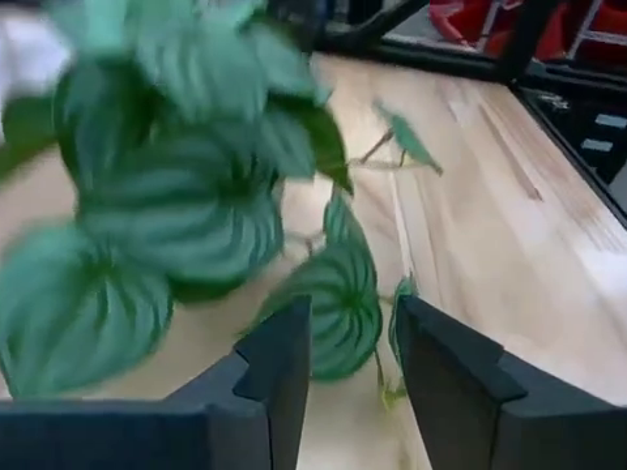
Question: Estimate the camera's range to point 527,199. (in centimeters)
Answer: 37.4 cm or so.

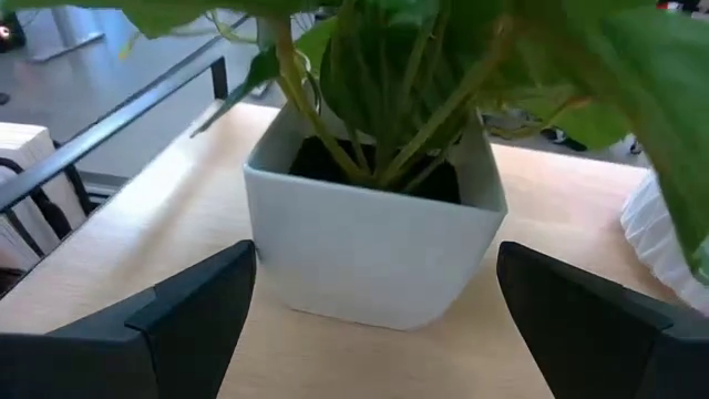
Question: Estimate the camera's range to point 617,268. (in centimeters)
Answer: 17.0 cm or so.

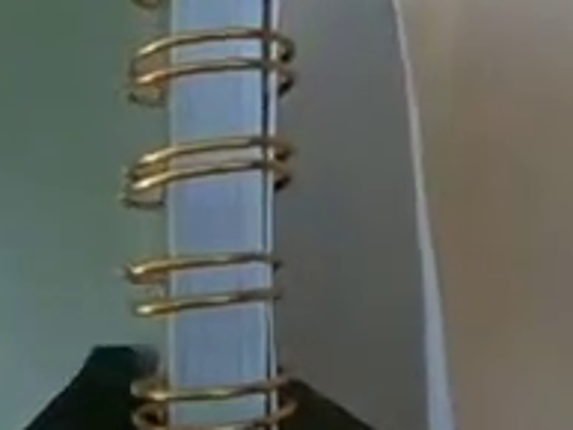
Question: Estimate the camera's range to point 476,63. (in centimeters)
Answer: 18.5 cm or so.

